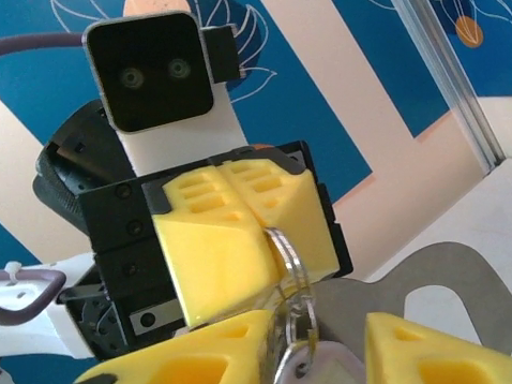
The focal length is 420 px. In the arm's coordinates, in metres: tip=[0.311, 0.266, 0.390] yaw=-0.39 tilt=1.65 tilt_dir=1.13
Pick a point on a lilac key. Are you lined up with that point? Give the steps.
Lilac key: at (309, 375)
Spot straight below the gripper: (344, 360)
Error right in the image ≈ -0.008 m
Error up in the image ≈ -0.002 m
Image right, in the arm's axes = (cos(yaw), sin(yaw)) = (cos(-0.39), sin(-0.39)) = (0.925, -0.380)
Image up, in the arm's axes = (-sin(yaw), cos(yaw)) = (0.380, 0.925)
Move = error right × image right + error up × image up = -0.008 × (0.925, -0.380) + (-0.002) × (0.380, 0.925) = (-0.008, 0.001) m
Goal = tip + move = (0.311, 0.266) + (-0.008, 0.001) = (0.303, 0.267) m
Distance to move = √((-0.008)² + 0.001²) = 0.008 m
Lined up (within 0.02 m)? 0.008 < 0.02, so yes
